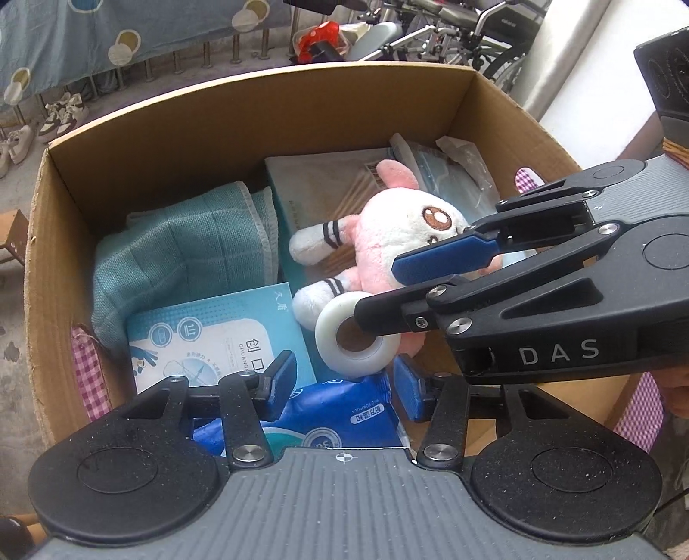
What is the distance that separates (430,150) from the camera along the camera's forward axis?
30.5 cm

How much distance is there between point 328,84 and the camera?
0.209m

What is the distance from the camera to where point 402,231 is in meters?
0.187

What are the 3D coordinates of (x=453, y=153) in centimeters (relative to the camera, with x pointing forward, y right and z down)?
(32.0, 11.7, -14.2)

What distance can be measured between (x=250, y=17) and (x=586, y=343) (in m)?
1.682

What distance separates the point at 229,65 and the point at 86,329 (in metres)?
1.624

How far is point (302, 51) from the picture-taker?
3.591ft

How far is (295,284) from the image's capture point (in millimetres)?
219

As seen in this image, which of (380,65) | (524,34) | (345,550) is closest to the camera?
(345,550)

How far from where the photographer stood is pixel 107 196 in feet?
0.578

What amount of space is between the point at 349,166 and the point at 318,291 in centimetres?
13.6

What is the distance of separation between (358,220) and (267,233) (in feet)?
0.201

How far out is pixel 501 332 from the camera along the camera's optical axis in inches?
2.76

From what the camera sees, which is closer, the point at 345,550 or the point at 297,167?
the point at 345,550

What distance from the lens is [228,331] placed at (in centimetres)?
18.5

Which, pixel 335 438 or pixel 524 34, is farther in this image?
pixel 524 34

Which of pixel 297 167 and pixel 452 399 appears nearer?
pixel 452 399

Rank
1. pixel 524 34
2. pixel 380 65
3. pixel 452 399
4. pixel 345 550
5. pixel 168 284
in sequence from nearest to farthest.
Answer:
pixel 345 550 → pixel 452 399 → pixel 168 284 → pixel 380 65 → pixel 524 34

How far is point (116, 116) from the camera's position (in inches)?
5.51

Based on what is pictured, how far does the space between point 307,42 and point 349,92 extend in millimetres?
1202

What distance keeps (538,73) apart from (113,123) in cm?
115.4

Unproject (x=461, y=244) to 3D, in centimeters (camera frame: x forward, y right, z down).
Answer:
(14.0, 5.3, -1.8)

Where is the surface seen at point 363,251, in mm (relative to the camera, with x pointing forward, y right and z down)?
(200, 11, -20)
